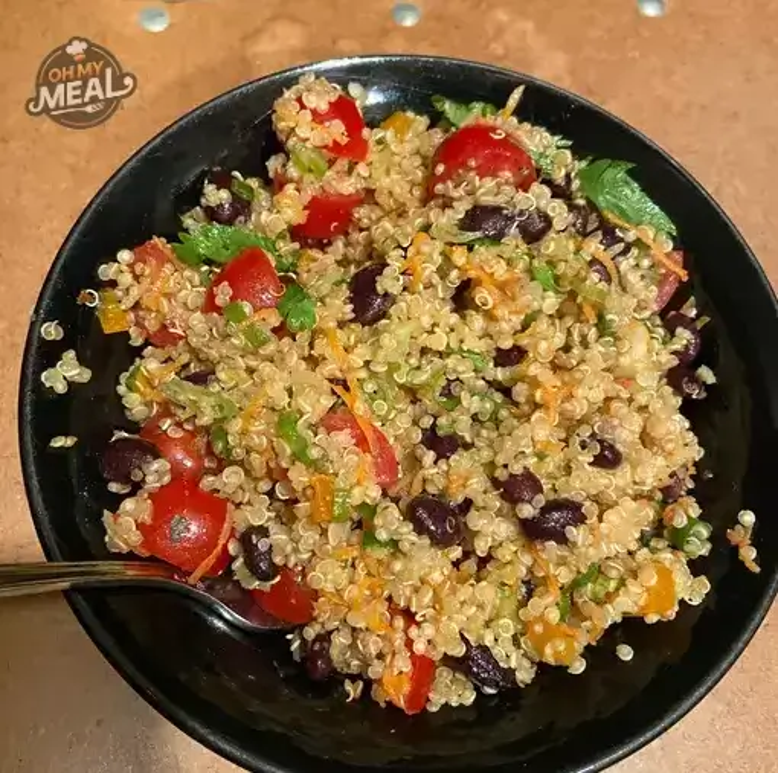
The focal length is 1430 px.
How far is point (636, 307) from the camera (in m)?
0.34
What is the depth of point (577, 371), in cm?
32.2
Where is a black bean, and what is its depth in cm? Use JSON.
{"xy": [554, 520], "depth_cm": 31.2}
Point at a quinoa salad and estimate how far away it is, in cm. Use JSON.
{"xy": [417, 400], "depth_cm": 33.1}
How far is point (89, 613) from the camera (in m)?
0.31
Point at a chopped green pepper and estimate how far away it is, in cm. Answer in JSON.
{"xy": [295, 436], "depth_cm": 31.3}
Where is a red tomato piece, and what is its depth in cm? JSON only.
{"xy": [482, 156], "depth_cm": 33.7}
